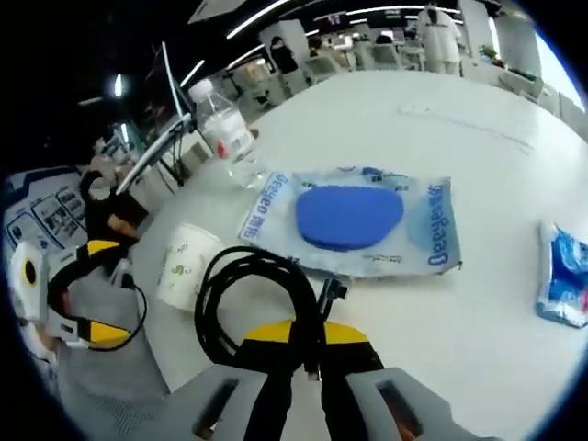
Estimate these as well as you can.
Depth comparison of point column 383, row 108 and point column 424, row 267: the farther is point column 383, row 108.
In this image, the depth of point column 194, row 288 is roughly 16.1 centimeters.
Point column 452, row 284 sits 11.1 centimeters from the camera.
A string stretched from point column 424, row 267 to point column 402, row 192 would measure 8.2 centimeters.
